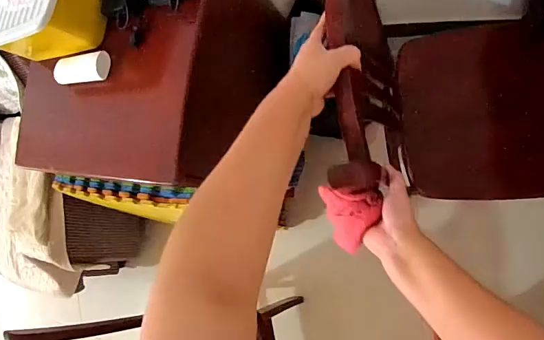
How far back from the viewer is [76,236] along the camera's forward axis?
129.8cm

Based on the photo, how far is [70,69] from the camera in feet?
3.134

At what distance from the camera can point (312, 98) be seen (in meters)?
0.458

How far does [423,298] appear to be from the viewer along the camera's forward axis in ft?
1.432

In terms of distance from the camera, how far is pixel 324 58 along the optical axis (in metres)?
0.478

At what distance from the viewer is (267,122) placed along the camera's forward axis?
428 millimetres

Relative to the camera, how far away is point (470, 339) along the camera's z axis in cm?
37.5

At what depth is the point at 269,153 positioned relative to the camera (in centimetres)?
41.8
